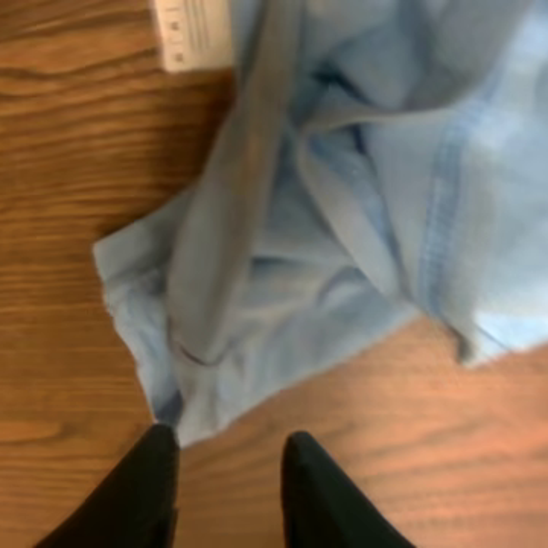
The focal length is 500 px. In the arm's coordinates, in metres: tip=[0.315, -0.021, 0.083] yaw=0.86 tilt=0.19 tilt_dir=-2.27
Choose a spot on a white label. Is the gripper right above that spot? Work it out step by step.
White label: pixel (192, 46)
Where the gripper would land: (278, 266)
Gap right in the image ≈ -0.030 m
Gap up in the image ≈ 0.069 m
Image right, in the arm's axes = (cos(yaw), sin(yaw)) = (cos(0.86), sin(0.86)) = (0.652, 0.758)
Image up, in the arm's axes = (-sin(yaw), cos(yaw)) = (-0.758, 0.652)
Move = gap right × image right + gap up × image up = -0.030 × (0.652, 0.758) + 0.069 × (-0.758, 0.652) = (-0.072, 0.022) m
Target = tip + move = (0.315, -0.021) + (-0.072, 0.022) = (0.243, 0.001) m
Distance to move = √((-0.072)² + 0.022²) = 0.075 m
Lined up (within 0.02 m)? 0.075 ≥ 0.02, so no
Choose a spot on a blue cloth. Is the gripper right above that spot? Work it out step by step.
Blue cloth: pixel (460, 175)
Where the gripper would land: (278, 266)
Gap right in the image ≈ 0.053 m
Gap up in the image ≈ 0.035 m
Image right, in the arm's axes = (cos(yaw), sin(yaw)) = (cos(0.86), sin(0.86)) = (0.652, 0.758)
Image up, in the arm's axes = (-sin(yaw), cos(yaw)) = (-0.758, 0.652)
Move = gap right × image right + gap up × image up = 0.053 × (0.652, 0.758) + 0.035 × (-0.758, 0.652) = (0.008, 0.063) m
Target = tip + move = (0.315, -0.021) + (0.008, 0.063) = (0.323, 0.042) m
Distance to move = √(0.008² + 0.063²) = 0.064 m
Lined up (within 0.02 m)? 0.064 ≥ 0.02, so no
